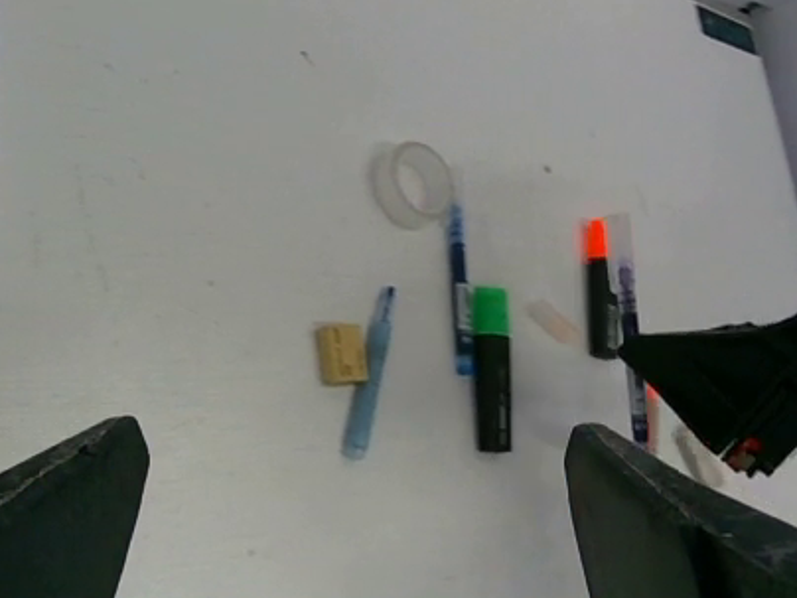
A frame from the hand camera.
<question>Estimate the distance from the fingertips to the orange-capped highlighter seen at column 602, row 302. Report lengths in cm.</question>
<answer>44.9 cm</answer>
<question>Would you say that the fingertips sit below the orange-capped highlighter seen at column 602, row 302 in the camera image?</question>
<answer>yes</answer>
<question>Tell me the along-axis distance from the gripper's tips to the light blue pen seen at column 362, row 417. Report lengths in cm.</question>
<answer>16.0 cm</answer>
